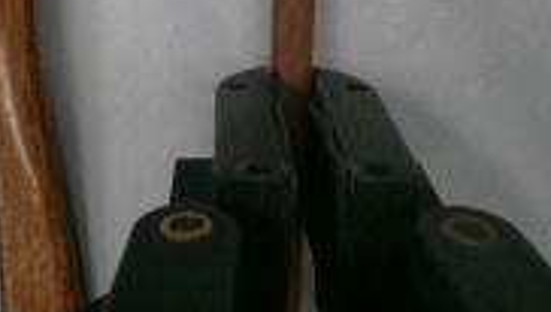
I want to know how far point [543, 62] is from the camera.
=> 110 mm
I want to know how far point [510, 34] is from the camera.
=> 109 mm
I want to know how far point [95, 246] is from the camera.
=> 114 mm
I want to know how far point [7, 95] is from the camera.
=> 99 mm
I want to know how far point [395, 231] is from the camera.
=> 73 mm
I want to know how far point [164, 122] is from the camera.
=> 110 mm
